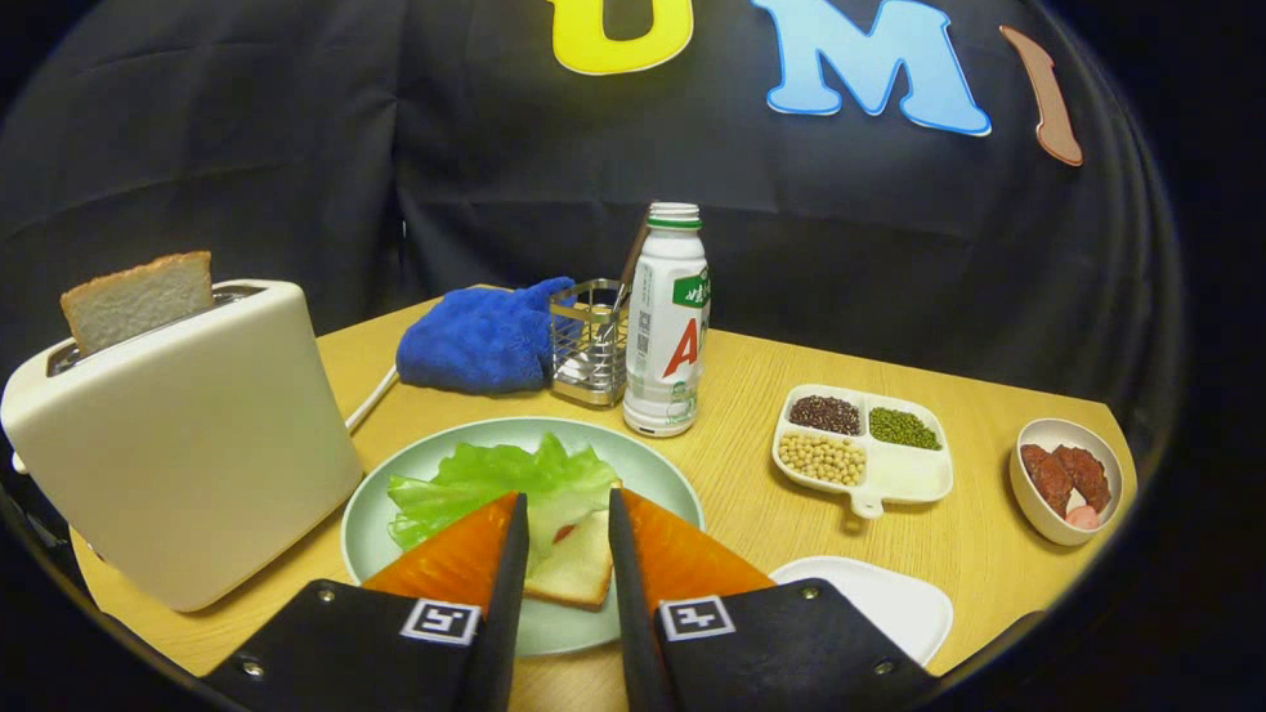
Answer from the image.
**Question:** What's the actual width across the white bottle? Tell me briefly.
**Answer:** Looks like 6.0 centimeters.

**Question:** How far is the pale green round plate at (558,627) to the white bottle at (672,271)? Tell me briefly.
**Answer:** roughly 26.7 centimeters

